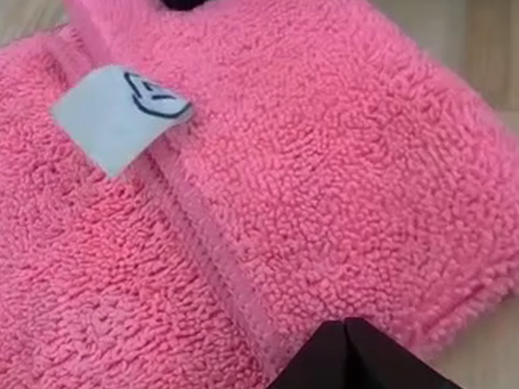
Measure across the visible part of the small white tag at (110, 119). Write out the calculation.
True size: about 2.5 cm
Opposite edges: (80, 146), (152, 83)
Size in pixels = sqrt((152 - 80)^2 + (146 - 83)^2) = 96 px
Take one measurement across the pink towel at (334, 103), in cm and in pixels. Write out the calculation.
True size: about 7.4 cm
Opposite edges: (178, 205), (419, 48)
Size in pixels = sqrt((419 - 178)^2 + (205 - 48)^2) = 288 px
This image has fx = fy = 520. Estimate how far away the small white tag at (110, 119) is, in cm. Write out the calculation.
Distance from the camera = focal length * true size / size in pixels = 520 * 2.5 / 96 = 13.5 cm
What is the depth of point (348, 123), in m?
0.128
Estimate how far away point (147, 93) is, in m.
0.134
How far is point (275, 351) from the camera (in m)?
0.106
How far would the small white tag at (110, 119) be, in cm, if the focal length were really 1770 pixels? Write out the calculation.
Distance from the camera = focal length * true size / size in pixels = 1770 * 2.5 / 96 = 46.1 cm
